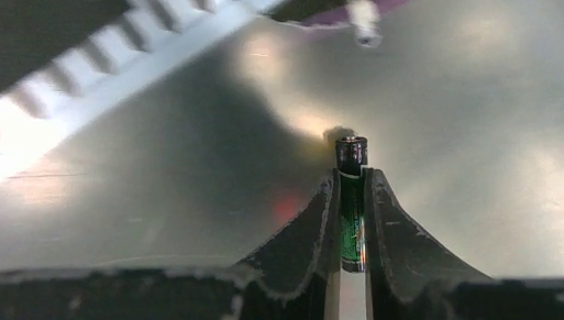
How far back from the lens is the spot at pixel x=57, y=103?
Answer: Looks like 13.5 cm.
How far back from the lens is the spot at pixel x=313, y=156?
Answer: Looks like 14.8 cm.
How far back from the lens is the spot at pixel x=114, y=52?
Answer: Looks like 13.4 cm.
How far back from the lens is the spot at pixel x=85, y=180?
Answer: Looks like 14.1 cm.
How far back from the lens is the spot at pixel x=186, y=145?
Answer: Looks like 14.3 cm.
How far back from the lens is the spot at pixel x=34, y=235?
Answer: Looks like 14.2 cm.
